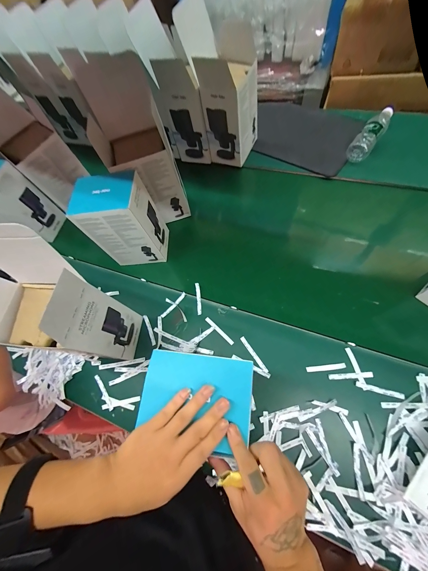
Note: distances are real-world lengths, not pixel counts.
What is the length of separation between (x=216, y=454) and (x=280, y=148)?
938 millimetres

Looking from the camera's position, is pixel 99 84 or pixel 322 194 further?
pixel 322 194

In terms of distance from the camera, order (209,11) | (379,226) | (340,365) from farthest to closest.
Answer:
(379,226), (209,11), (340,365)

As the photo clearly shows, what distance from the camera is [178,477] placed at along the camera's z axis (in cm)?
25.5

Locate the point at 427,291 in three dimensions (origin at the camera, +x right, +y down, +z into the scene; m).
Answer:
(0.471, 0.012, 0.499)

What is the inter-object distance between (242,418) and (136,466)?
13.2cm

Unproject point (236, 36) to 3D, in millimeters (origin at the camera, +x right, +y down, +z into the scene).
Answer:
(58, -628, 570)

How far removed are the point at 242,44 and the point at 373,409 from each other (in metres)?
0.910

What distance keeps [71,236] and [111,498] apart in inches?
33.31

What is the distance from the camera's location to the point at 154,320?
0.601 meters

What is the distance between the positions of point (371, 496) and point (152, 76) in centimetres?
104.3

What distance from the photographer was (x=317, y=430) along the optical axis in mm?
457

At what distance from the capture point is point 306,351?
1.692ft

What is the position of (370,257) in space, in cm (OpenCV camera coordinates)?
(103.4, -18.5, 149.8)

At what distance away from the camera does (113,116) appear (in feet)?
2.614

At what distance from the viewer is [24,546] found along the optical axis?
0.228m

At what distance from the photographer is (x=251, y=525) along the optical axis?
23.7cm

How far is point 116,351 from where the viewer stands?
0.496m

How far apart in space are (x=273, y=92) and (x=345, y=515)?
1533 mm

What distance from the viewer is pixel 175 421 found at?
281 mm

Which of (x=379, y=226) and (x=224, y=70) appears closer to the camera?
(x=224, y=70)

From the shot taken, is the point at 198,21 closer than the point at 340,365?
No

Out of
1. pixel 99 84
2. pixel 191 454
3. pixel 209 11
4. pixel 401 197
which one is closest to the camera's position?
pixel 191 454
